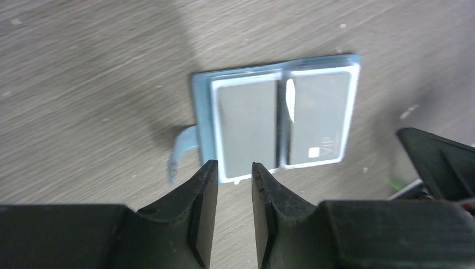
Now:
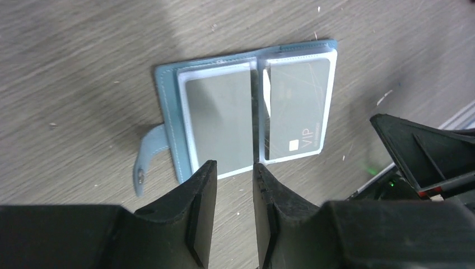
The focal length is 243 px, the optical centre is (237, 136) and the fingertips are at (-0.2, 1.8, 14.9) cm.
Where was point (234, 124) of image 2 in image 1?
[258, 129]
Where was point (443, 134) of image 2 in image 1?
[473, 151]
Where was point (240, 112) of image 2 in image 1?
[264, 118]
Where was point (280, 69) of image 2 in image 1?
[303, 80]
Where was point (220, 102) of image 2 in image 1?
[247, 108]
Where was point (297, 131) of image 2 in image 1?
[317, 139]
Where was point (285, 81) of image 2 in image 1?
[308, 91]
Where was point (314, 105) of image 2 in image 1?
[335, 114]
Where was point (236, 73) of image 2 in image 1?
[263, 83]
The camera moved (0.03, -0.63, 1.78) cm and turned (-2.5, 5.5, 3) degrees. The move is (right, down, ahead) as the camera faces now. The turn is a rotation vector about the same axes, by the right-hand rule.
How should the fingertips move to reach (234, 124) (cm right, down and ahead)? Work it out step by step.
In image 1: (258, 129)
Lens distortion: small
Corrected for the turn = (258, 129) rotated by (2.5, -5.5, -3) degrees = (234, 118)
Parallax in y = 118 - 124 = -6 px, too small to triangulate
Estimated depth: about 19.3 cm
Right of the camera = (x - centre x) * depth / focal length = (234 - 237) * 19.3 / 243 = -0.2 cm
Down from the camera = (y - centre y) * depth / focal length = (124 - 136) * 19.3 / 243 = -1.0 cm
Offset = (right, down, depth) - fingertips = (-0.2, -1.0, 19.3) - (-0.2, 1.8, 14.9) = (0.0, -2.8, 4.4) cm
If I closed now, would that point be between the fingertips? no
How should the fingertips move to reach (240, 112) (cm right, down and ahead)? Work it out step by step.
In image 1: (264, 118)
Lens distortion: small
Corrected for the turn = (264, 118) rotated by (2.5, -5.5, -3) degrees = (239, 107)
Parallax in y = 107 - 112 = -5 px, too small to triangulate
Estimated depth: about 18.9 cm
Right of the camera = (x - centre x) * depth / focal length = (240 - 237) * 18.9 / 243 = 0.2 cm
Down from the camera = (y - centre y) * depth / focal length = (112 - 136) * 18.9 / 243 = -1.9 cm
Offset = (right, down, depth) - fingertips = (0.2, -1.9, 18.9) - (-0.2, 1.8, 14.9) = (0.4, -3.7, 4.0) cm
If I closed now, would that point be between the fingertips? no
